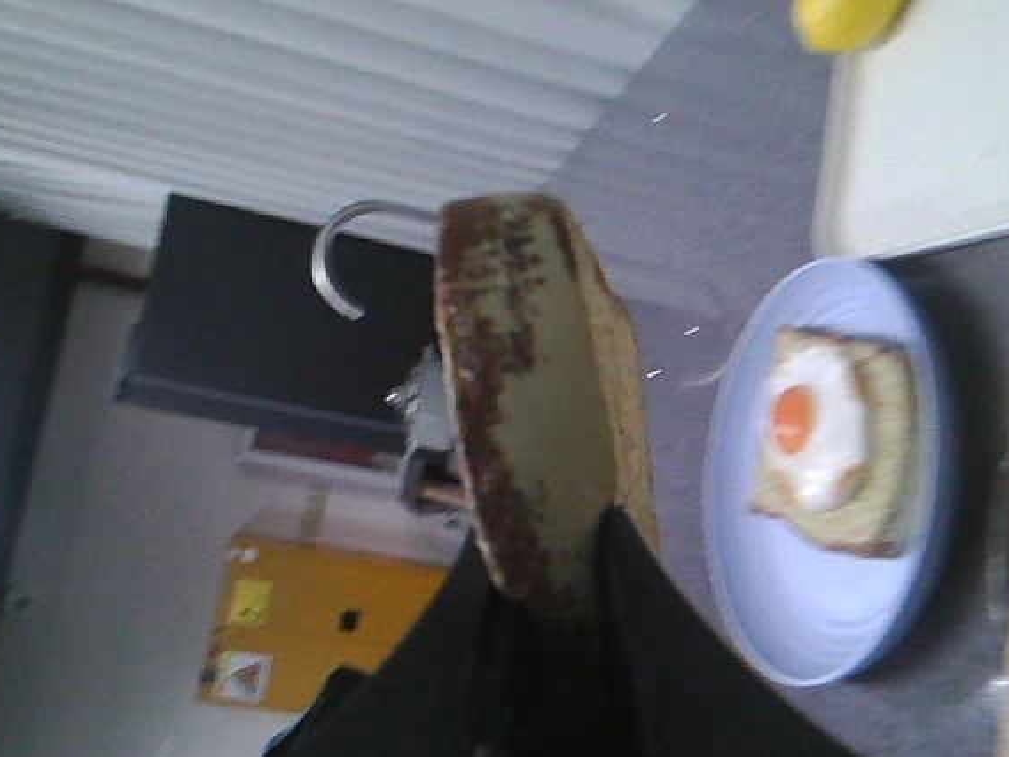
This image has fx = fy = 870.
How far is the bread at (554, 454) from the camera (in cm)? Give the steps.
Physical size ~ 5.2 cm
Opposite edges: (515, 195), (580, 621)
Size in pixels = sqrt((580 - 515)**2 + (621 - 195)**2) = 431 px
Distance from the camera = focal length * physical size / size in pixels = 870 * 5.2 / 431 = 10.5 cm
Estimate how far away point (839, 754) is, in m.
0.064
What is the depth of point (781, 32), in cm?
65.6
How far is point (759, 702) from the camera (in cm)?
7.1
